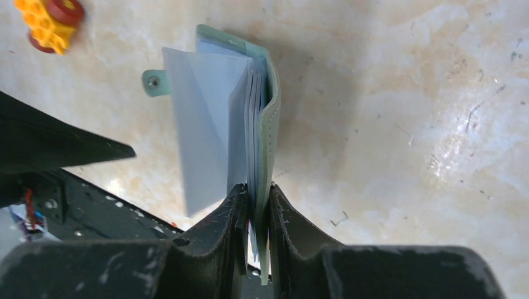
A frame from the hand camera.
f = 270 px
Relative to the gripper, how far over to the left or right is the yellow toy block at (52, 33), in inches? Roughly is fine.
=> 8 in left.
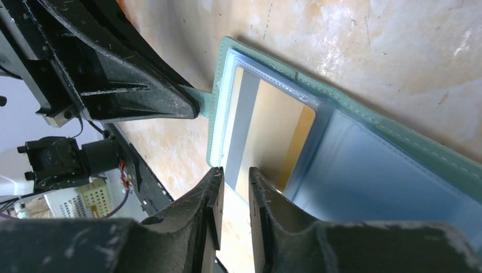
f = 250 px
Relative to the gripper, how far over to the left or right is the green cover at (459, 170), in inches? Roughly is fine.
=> 3 in right.
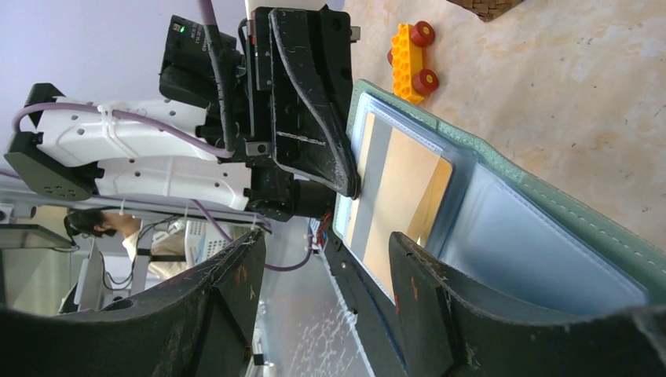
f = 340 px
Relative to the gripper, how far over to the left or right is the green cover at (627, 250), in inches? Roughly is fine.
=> 3 in right.
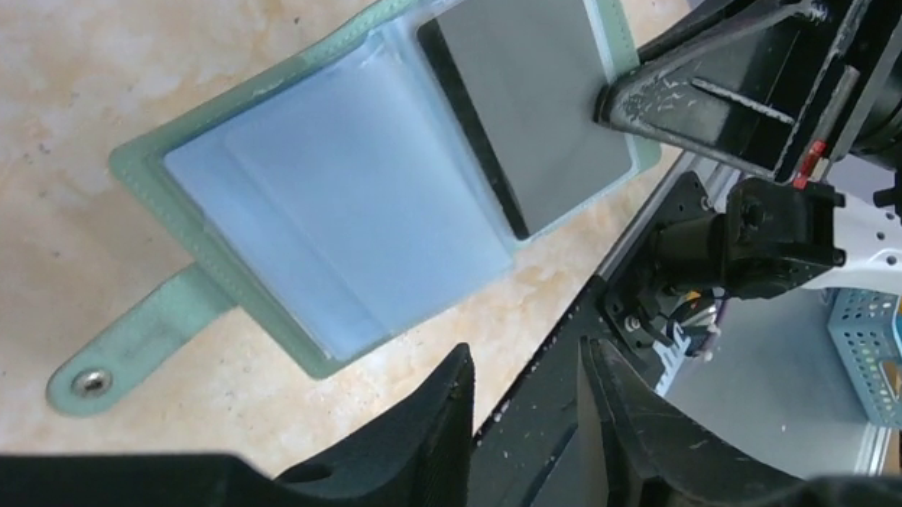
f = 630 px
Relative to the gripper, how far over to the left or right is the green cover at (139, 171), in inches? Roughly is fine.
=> 4 in left.
